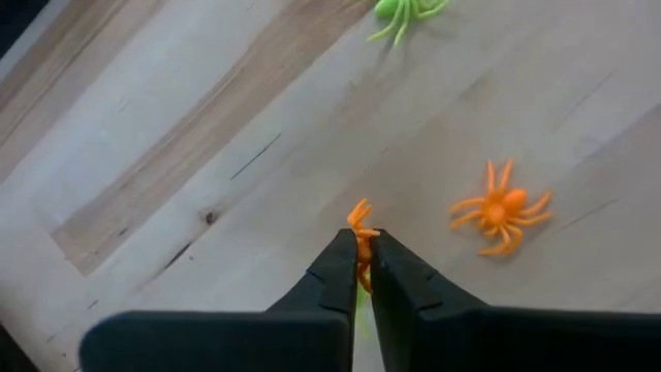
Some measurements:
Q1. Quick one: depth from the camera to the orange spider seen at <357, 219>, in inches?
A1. 4.8in

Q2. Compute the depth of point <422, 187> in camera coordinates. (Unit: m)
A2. 0.119m

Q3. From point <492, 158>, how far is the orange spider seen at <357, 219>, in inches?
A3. 2.0in

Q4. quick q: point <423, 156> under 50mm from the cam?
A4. no

